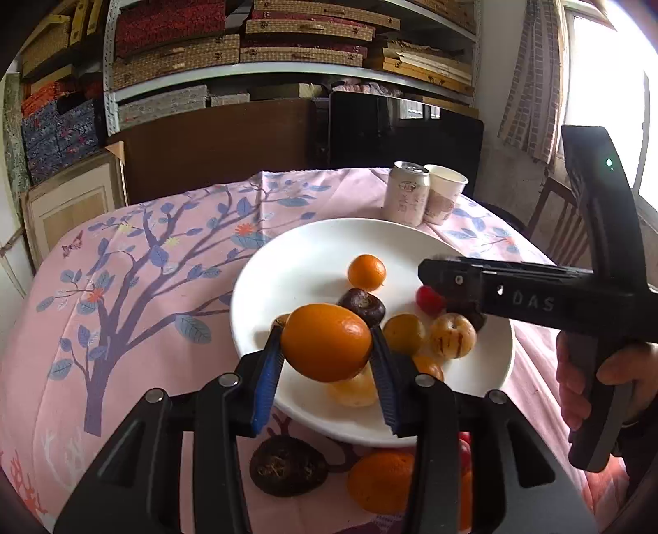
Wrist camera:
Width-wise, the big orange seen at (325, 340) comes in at 3.7 centimetres.
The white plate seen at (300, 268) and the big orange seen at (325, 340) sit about 16.7 centimetres from each other.
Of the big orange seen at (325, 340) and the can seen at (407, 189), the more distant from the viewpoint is the can.
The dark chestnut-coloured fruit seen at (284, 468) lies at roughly 11.2 centimetres from the camera.
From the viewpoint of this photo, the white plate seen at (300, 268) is 25.9 centimetres away.
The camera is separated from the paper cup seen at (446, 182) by 32.6 centimetres.
